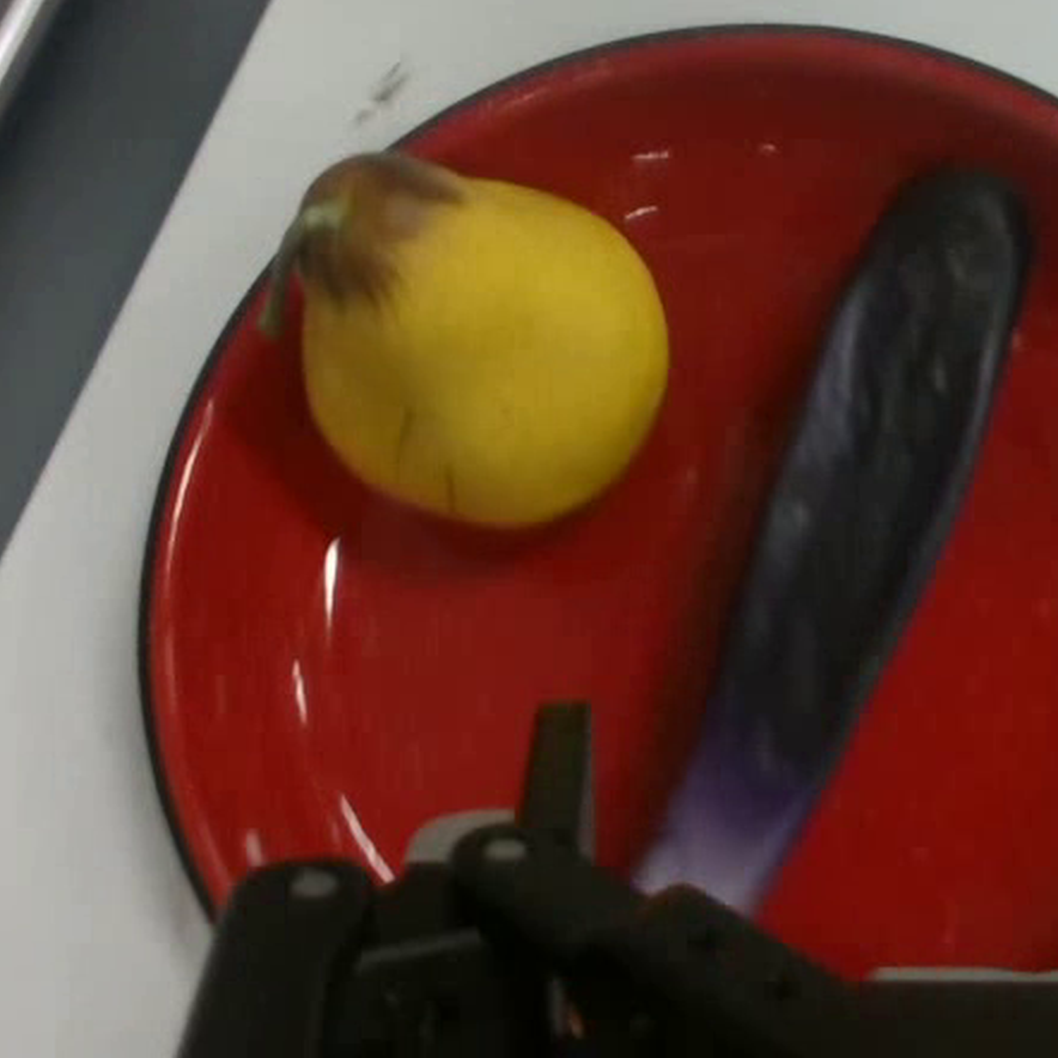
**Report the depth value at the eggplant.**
11.8 inches

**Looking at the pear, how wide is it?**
3.3 inches

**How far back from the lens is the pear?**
11.1 inches

